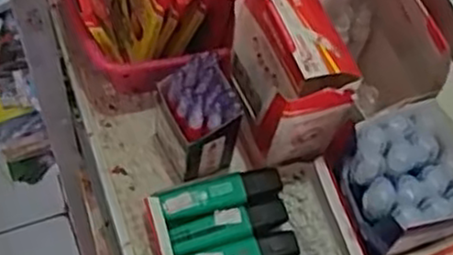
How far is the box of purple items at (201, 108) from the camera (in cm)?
56.1
